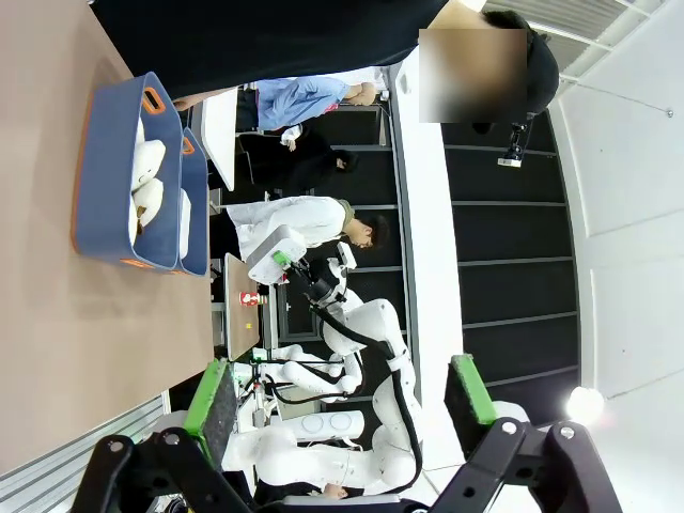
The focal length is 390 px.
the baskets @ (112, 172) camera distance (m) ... 0.427
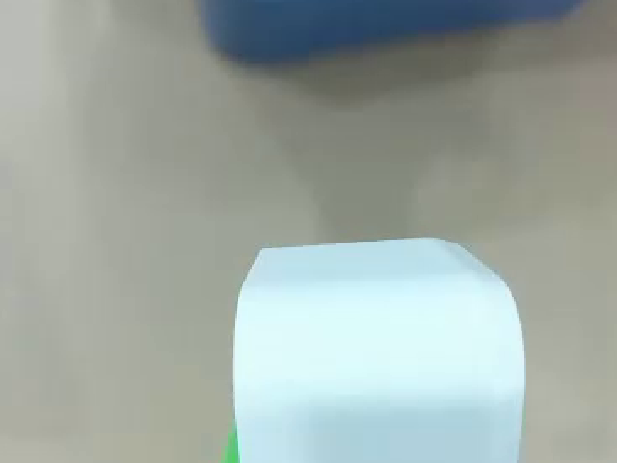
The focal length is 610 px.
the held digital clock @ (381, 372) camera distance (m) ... 0.089
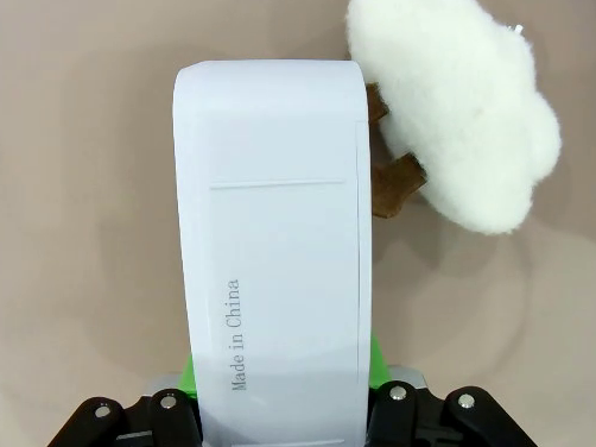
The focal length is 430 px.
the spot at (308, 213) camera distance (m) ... 0.102
